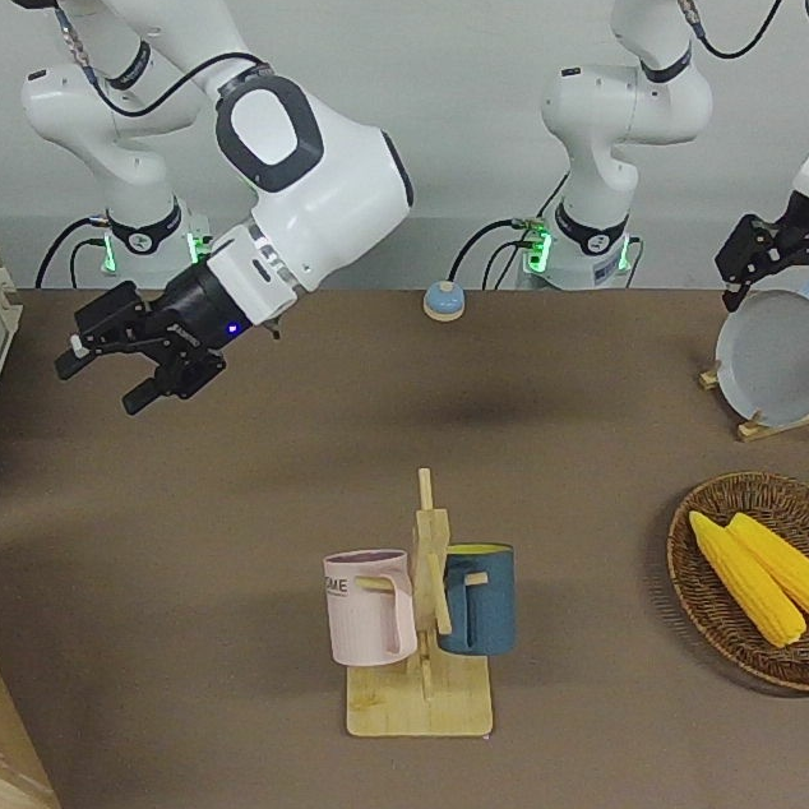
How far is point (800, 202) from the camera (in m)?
0.677
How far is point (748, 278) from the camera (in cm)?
73.8
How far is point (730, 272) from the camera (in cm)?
73.0
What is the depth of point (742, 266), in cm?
72.5
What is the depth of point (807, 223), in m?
0.678
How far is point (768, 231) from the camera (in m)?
0.702
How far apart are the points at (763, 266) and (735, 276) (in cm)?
2.5
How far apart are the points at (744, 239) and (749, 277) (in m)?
0.046
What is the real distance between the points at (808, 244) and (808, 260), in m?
0.028
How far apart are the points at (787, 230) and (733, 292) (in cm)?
8.1
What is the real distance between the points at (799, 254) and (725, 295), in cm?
7.8
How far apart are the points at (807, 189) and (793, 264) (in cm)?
13.5
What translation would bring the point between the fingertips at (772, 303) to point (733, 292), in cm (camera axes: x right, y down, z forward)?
-5.1, -0.6, -2.5
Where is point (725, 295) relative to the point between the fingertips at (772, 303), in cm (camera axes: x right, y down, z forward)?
-5.6, -0.4, -1.9
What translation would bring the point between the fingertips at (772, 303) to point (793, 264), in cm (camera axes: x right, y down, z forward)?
-1.1, -2.6, -5.9
